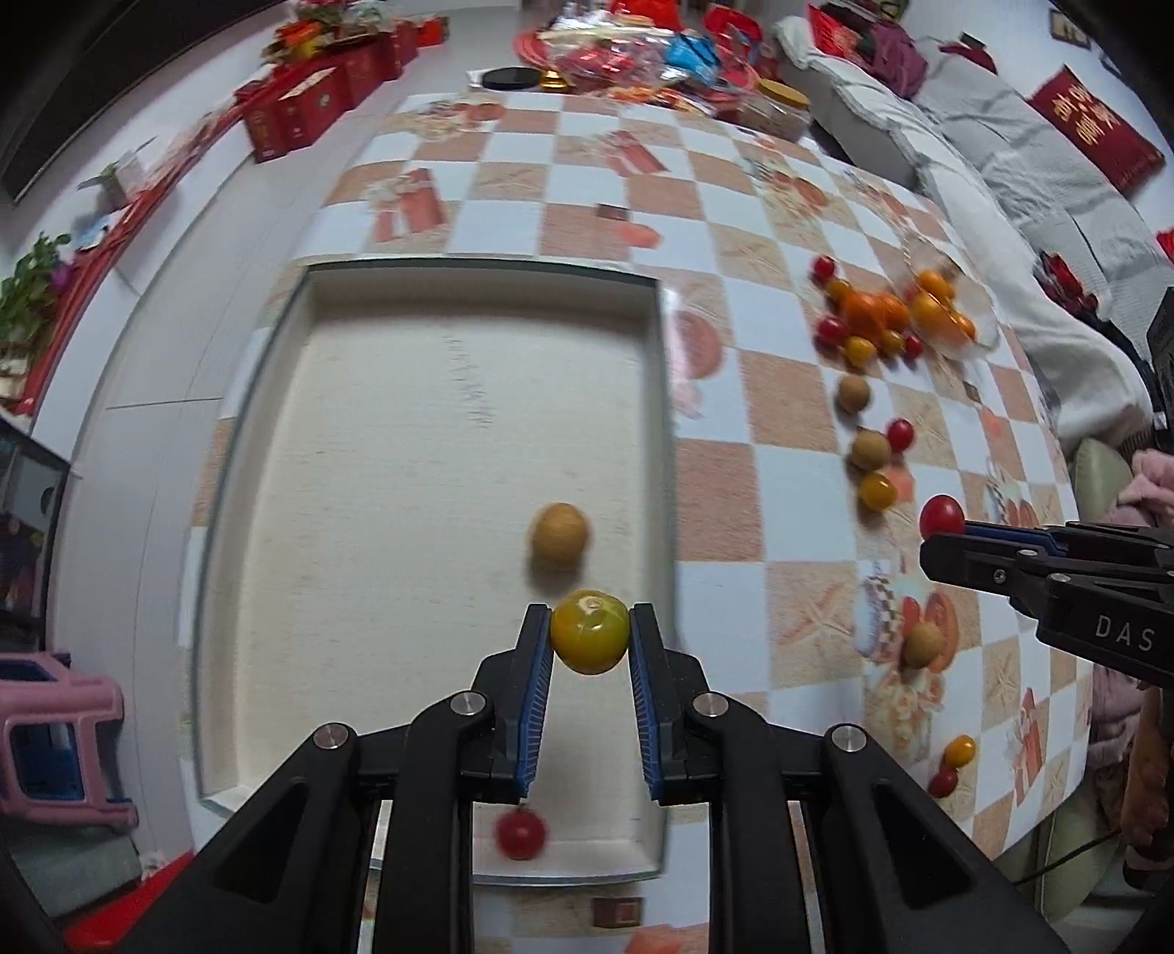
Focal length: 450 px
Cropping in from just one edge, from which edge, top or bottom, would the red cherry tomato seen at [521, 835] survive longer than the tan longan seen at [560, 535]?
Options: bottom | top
top
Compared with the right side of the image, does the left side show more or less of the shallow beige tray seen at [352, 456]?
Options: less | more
more
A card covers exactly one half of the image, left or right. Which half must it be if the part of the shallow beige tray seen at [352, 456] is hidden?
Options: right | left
left
